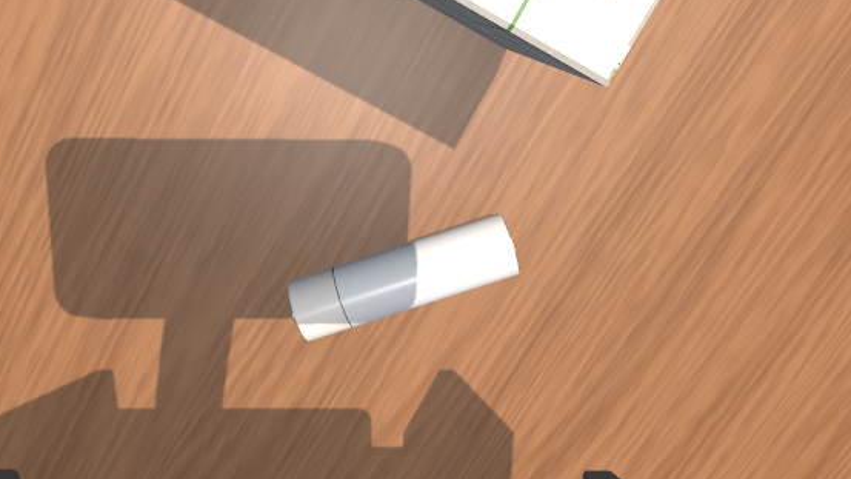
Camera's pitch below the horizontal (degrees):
72
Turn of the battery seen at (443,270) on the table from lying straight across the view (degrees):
17
